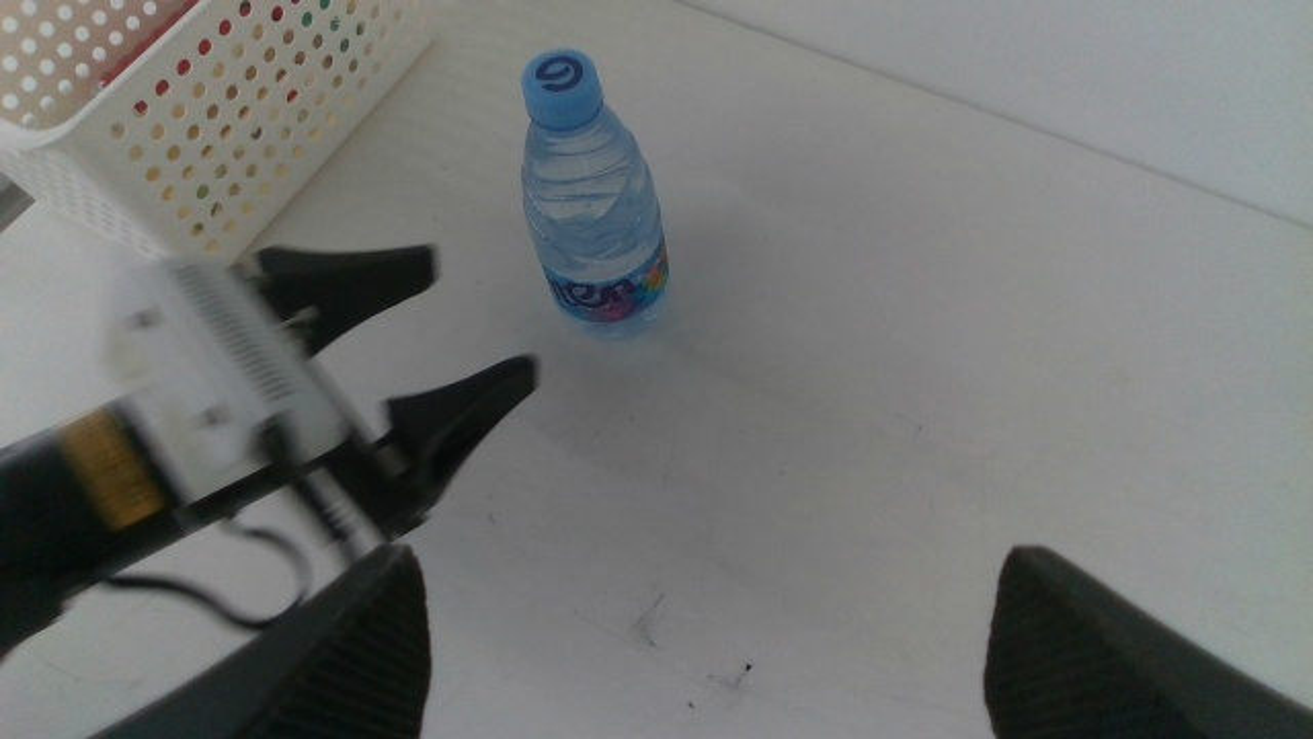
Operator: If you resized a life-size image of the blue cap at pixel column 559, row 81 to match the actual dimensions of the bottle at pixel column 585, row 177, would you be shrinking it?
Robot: no
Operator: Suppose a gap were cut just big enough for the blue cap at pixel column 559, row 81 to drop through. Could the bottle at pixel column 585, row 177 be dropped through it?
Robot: no
